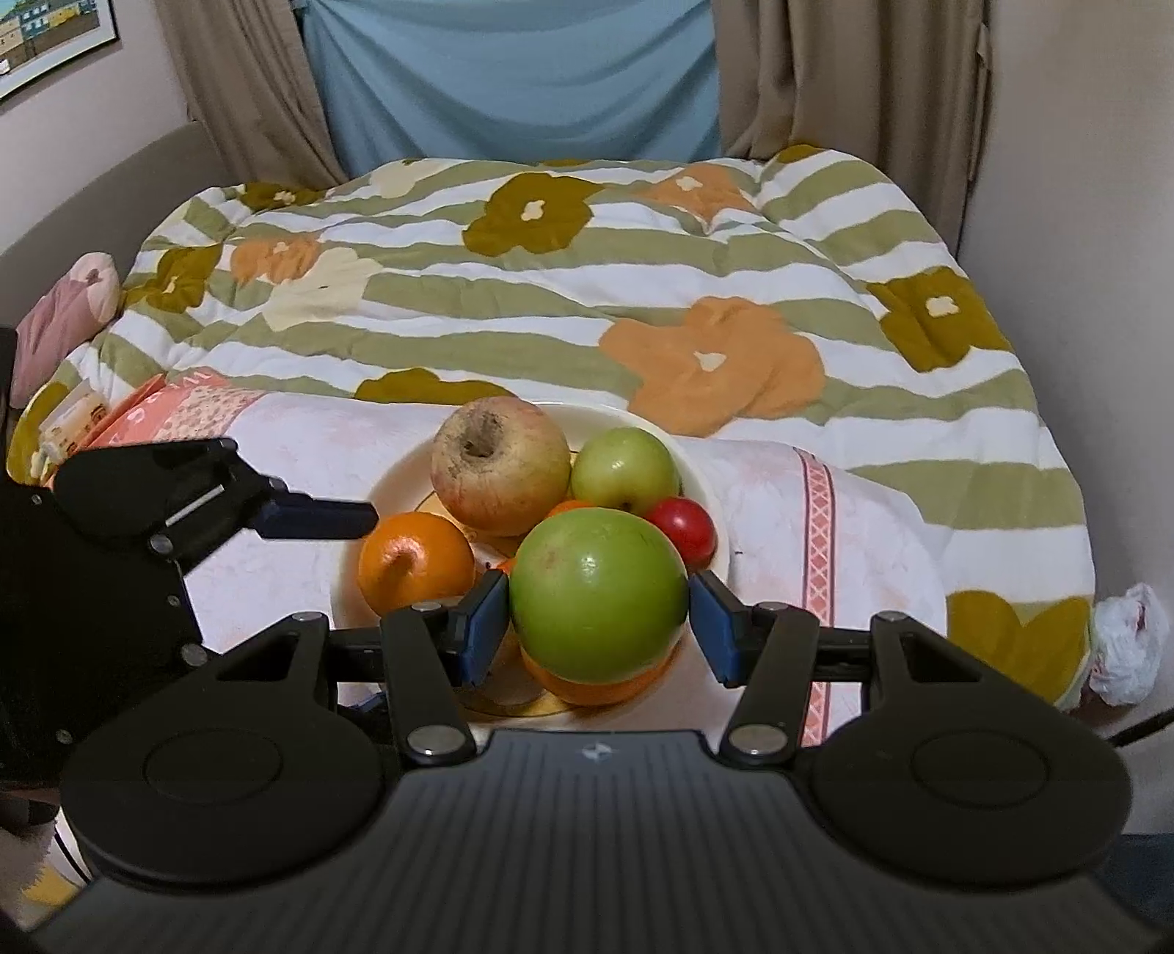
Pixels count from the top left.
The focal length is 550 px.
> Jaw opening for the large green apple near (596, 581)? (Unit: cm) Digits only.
4.4
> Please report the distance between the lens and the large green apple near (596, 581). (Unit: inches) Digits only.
5.0
